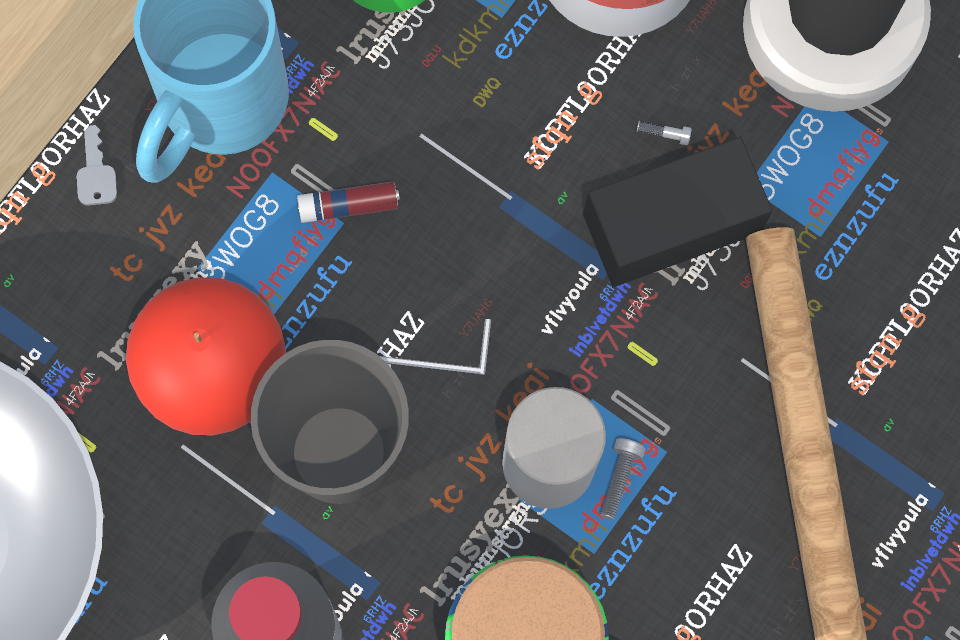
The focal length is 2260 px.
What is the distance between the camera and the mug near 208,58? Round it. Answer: It's about 46 in away.
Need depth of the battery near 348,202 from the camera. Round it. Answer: The depth is 45 in.
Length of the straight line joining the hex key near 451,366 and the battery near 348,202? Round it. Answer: Roughly 4 in in a straight line.
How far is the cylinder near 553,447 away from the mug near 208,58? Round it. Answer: The distance is about 11 in.
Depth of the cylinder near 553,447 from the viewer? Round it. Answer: Around 41 in.
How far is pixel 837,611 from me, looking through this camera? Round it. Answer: That's 43 in.
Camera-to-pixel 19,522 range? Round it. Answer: I'd estimate 44 in.
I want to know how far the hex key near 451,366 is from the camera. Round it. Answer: That's 45 in.
